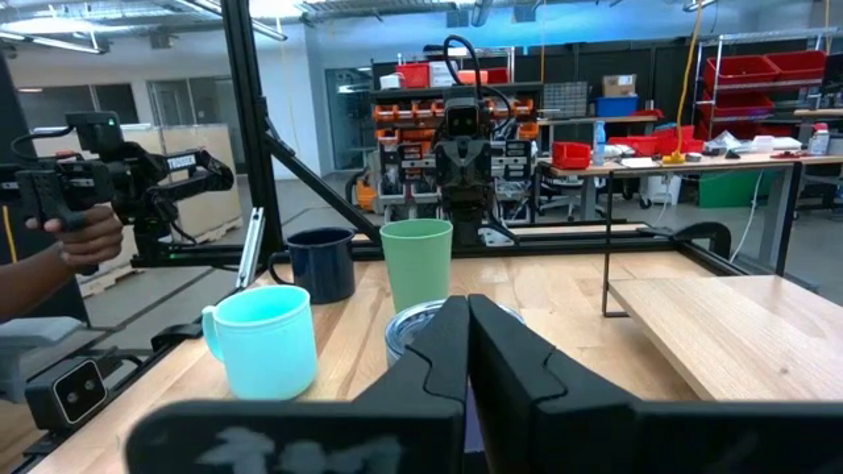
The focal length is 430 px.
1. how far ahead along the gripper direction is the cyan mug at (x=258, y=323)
0.211 m
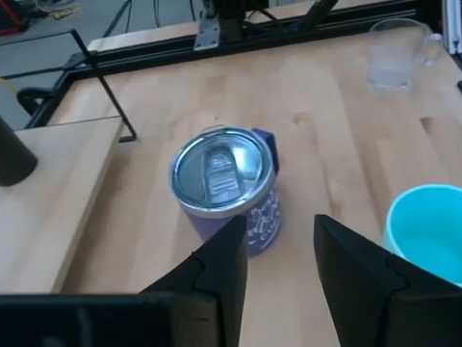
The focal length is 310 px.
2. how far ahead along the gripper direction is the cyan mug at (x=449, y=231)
0.151 m
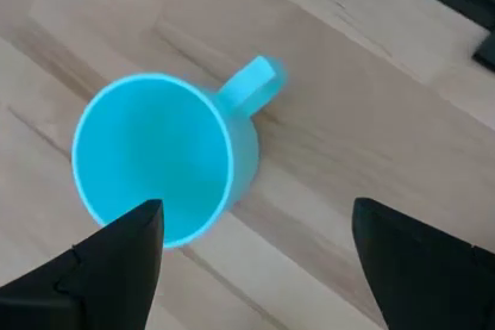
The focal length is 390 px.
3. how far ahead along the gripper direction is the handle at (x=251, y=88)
0.084 m
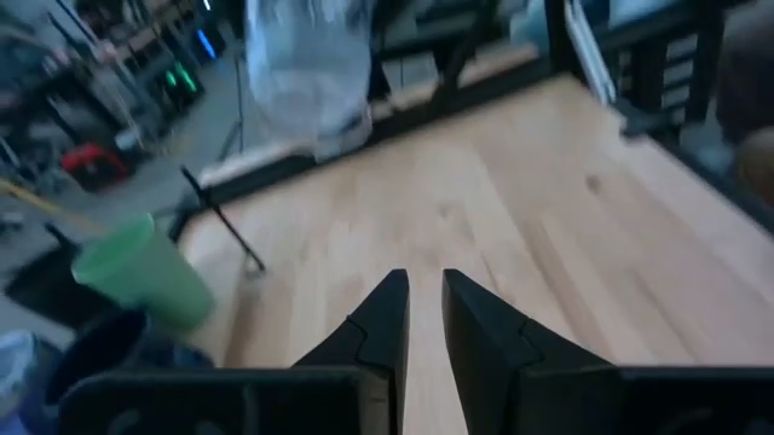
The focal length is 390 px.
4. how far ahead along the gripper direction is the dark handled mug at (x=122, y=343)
0.204 m
